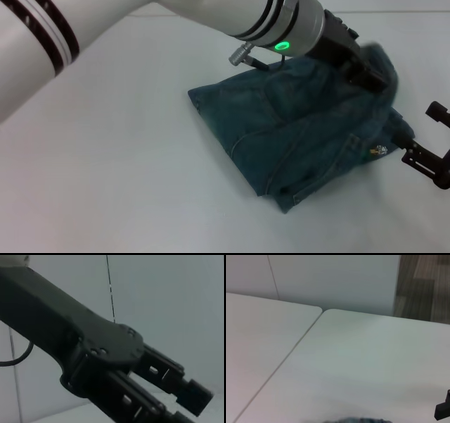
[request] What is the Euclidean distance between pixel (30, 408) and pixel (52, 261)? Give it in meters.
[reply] 0.387
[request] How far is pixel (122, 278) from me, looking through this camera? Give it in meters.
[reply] 1.301
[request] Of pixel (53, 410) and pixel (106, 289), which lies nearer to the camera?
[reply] pixel (53, 410)
